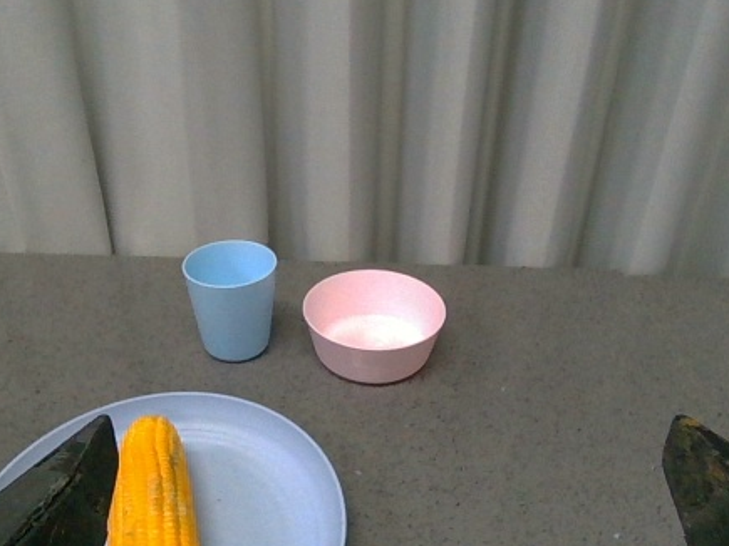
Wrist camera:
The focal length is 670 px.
**Assess if pixel <183, 503> is at a larger distance from the camera than pixel <399, 144>.**
no

**Depth-wise, which is further back, pixel <550, 210> or pixel <579, 454>?**
pixel <550, 210>

**Compute the depth of pixel <599, 391> in camera coordinates. No need to be exact.**
roughly 55cm

**Distance from pixel <599, 391> to pixel <183, 503>? No need to be exact.**
roughly 34cm

**Q: distance between pixel <550, 210> and pixel <386, 0>? No need to be exact.**
roughly 27cm

**I want to know how far pixel <625, 171> is from the camera. No need to be exact.**
roughly 71cm

**Find the distance between pixel <386, 0> and the camera. No need to be exact.**
roughly 63cm

